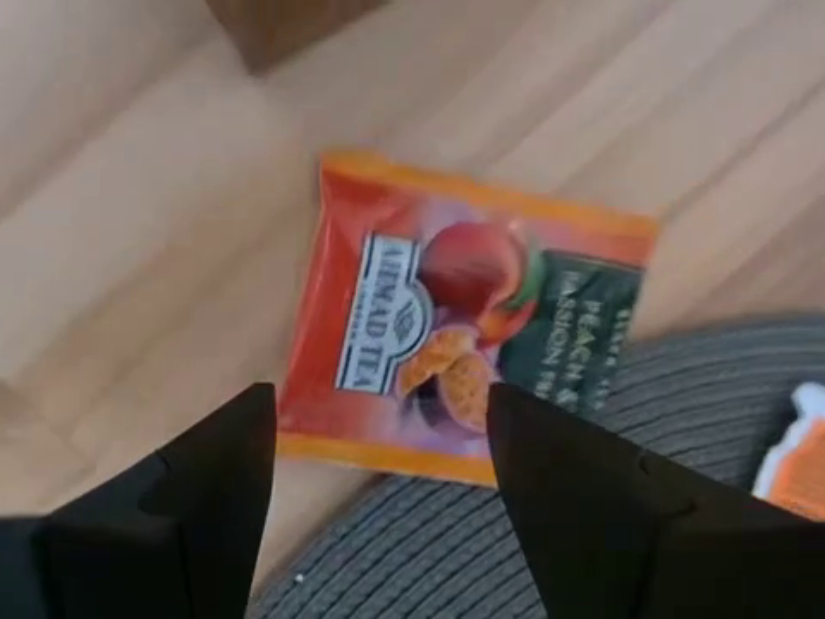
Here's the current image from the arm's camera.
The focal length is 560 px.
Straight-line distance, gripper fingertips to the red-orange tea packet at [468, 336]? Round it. About 1 in
